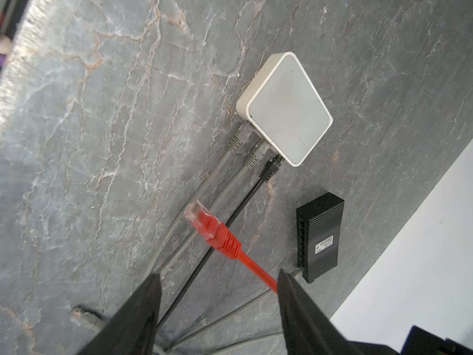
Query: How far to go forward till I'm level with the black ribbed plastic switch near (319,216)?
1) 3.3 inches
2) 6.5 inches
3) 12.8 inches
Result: 2
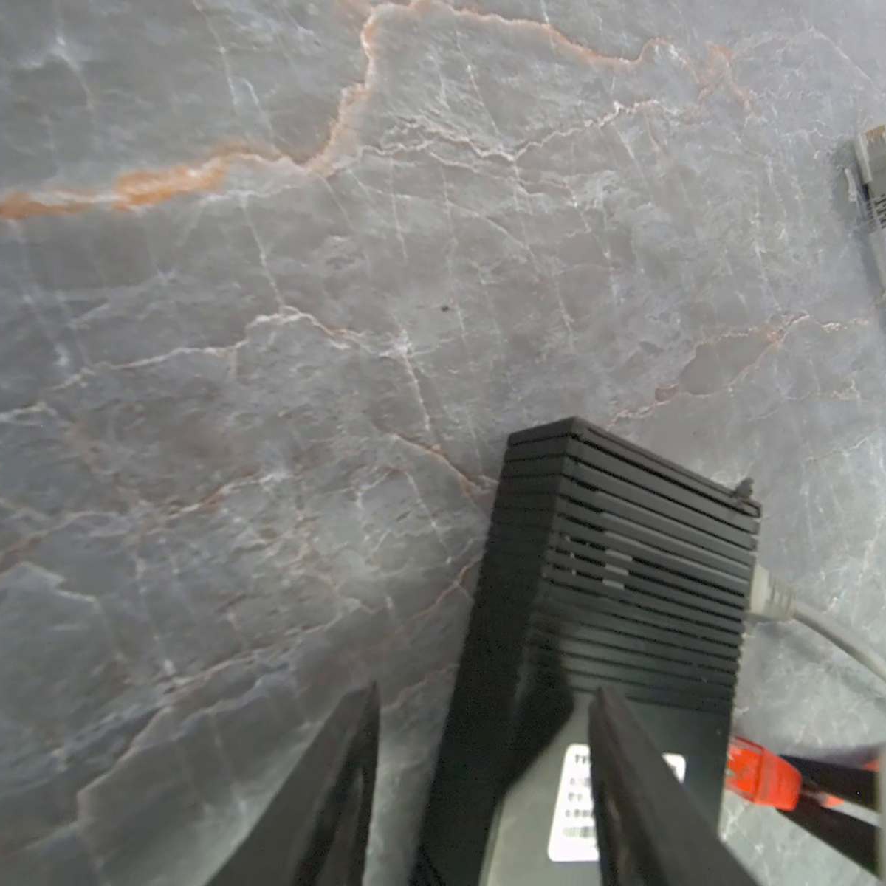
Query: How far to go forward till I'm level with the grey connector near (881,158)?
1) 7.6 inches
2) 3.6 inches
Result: 1
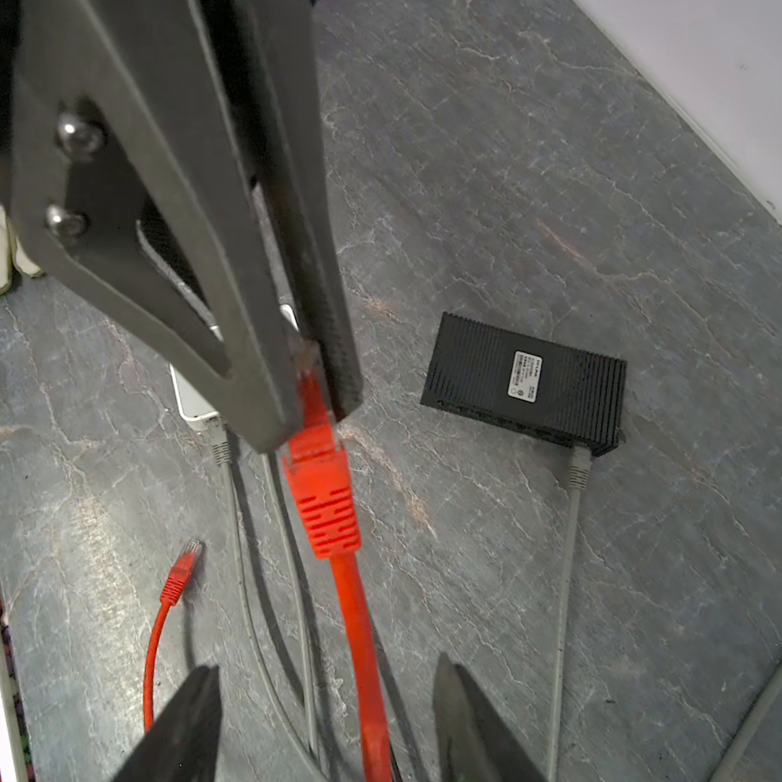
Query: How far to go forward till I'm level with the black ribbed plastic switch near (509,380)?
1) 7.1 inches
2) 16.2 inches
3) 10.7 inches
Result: 3
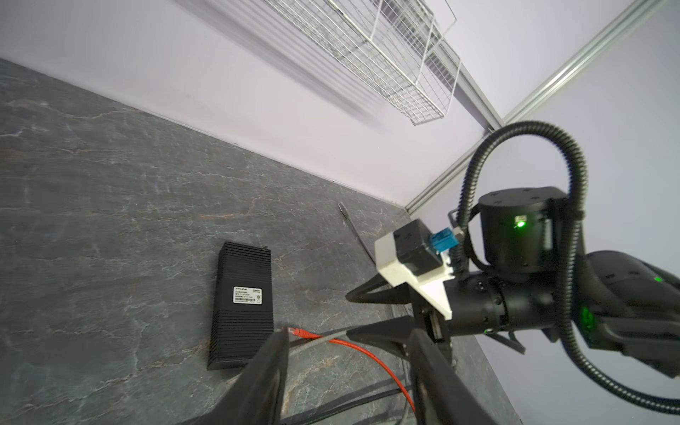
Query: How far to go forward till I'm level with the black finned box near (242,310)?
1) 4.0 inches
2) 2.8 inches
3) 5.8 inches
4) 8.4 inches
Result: 3
